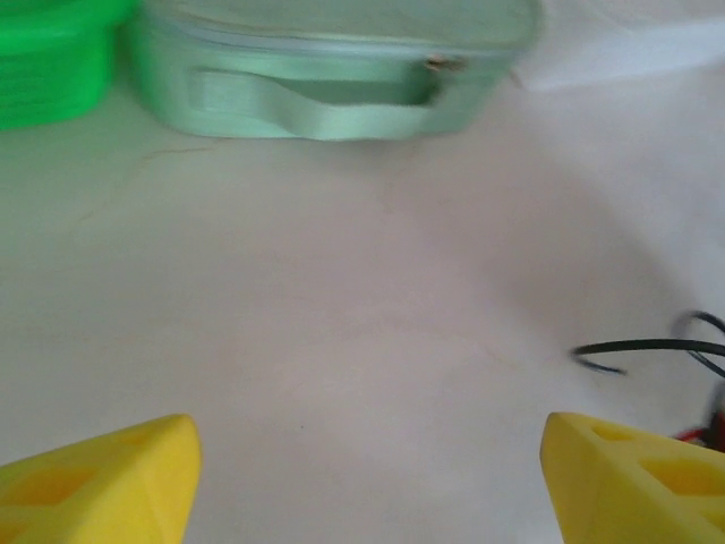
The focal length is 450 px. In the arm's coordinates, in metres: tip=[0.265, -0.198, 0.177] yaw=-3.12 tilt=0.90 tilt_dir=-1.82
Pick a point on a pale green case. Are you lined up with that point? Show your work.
Pale green case: pixel (245, 68)
Going straight down, the gripper lands at: (275, 455)
Gap right in the picture ≈ -0.037 m
Gap up in the picture ≈ 0.188 m
Picture right, in the arm's axes = (cos(yaw), sin(yaw)) = (cos(-3.12), sin(-3.12)) = (-1.000, -0.022)
Picture up, in the arm's axes = (-sin(yaw), cos(yaw)) = (0.022, -1.000)
Move = gap right · picture right + gap up · picture up = -0.037 · (-1.000, -0.022) + 0.188 · (0.022, -1.000) = (0.041, -0.187) m
New position = tip + move = (0.265, -0.198) + (0.041, -0.187) = (0.306, -0.385) m
Length of the move = √(0.041² + (-0.187)²) = 0.191 m
Lined up (within 0.02 m)? 0.191 ≥ 0.02, so no
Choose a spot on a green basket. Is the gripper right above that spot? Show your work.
Green basket: pixel (57, 42)
Going straight down, the gripper lands at: (275, 455)
Gap right in the picture ≈ -0.112 m
Gap up in the picture ≈ 0.156 m
Picture right, in the arm's axes = (cos(yaw), sin(yaw)) = (cos(-3.12), sin(-3.12)) = (-1.000, -0.022)
Picture up, in the arm's axes = (-sin(yaw), cos(yaw)) = (0.022, -1.000)
Move = gap right · picture right + gap up · picture up = -0.112 · (-1.000, -0.022) + 0.156 · (0.022, -1.000) = (0.115, -0.154) m
New position = tip + move = (0.265, -0.198) + (0.115, -0.154) = (0.380, -0.352) m
Length of the move = √(0.115² + (-0.154)²) = 0.192 m
Lined up (within 0.02 m)? 0.192 ≥ 0.02, so no
